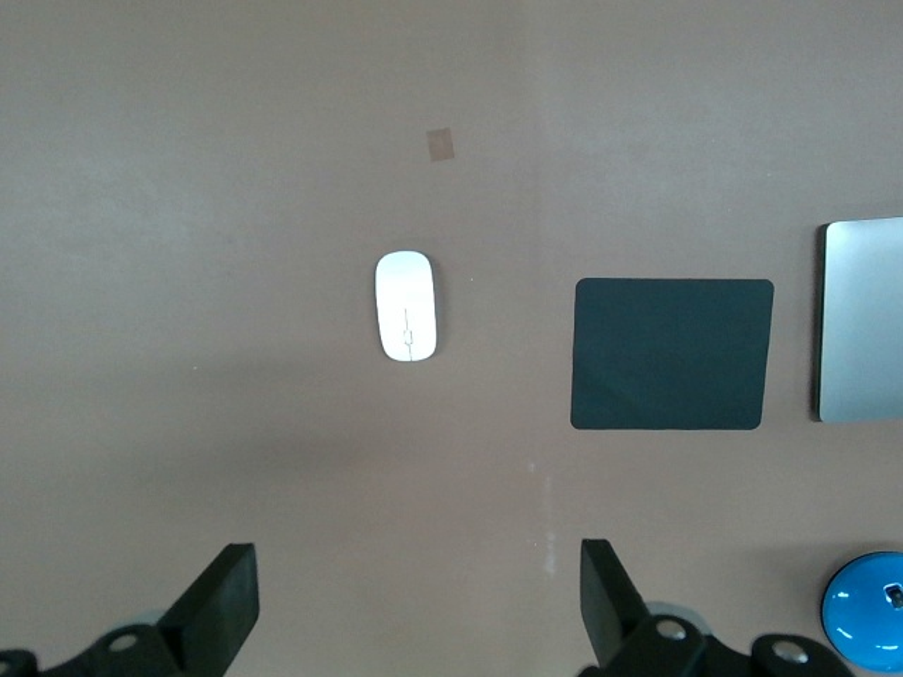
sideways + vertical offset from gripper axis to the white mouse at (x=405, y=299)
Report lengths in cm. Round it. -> Go 4 centimeters to the left and 7 centimeters up.
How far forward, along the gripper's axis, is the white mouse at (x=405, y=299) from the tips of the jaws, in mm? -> Looks like 397 millimeters.
